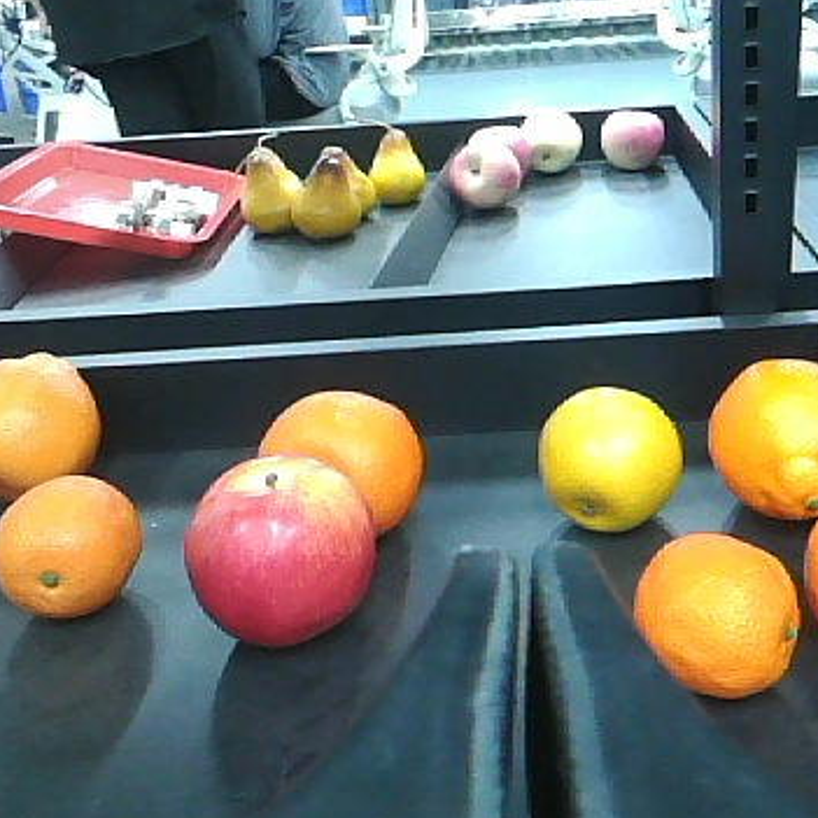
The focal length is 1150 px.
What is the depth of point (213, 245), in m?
1.309
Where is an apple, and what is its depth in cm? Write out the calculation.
Position in the image: (278, 544)
Opposite edges: (279, 455), (279, 646)
Size in pixels = 646 - 455 = 191 px
Real size ≈ 9.7 cm
Distance = focal length * real size / size in pixels = 1150 * 9.7 / 191 = 58.4 cm
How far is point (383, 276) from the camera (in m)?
1.059
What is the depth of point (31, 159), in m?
1.384
